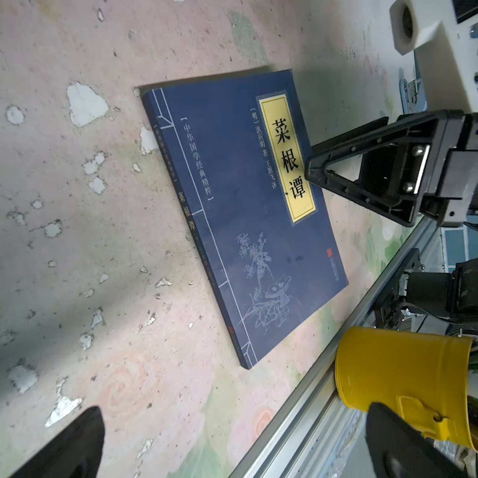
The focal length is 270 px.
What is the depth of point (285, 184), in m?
0.22
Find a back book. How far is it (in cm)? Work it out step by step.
Location: (229, 126)
Edge pixels: (214, 80), (299, 323)
Span in the image = sqrt((299 - 214)**2 + (323 - 80)**2) = 257 px
Physical span ~ 19.0 cm
Depth = focal length * physical span / span in the image = 270 * 19.0 / 257 = 20.0 cm
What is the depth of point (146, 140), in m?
0.16
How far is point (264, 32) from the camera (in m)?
0.23
